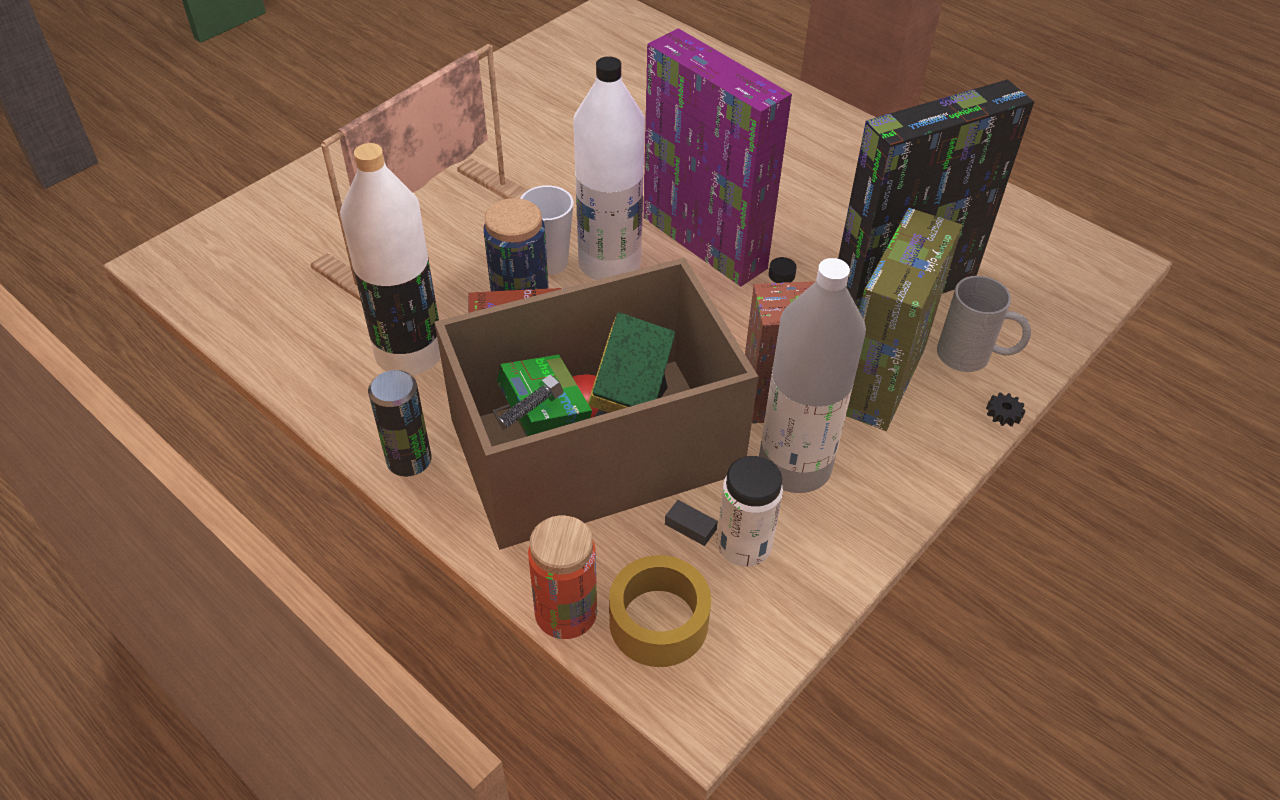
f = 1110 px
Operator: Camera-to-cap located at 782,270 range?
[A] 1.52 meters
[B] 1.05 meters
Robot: [A]
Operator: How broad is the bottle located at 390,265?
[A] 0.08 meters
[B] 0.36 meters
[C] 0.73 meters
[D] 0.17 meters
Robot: [A]
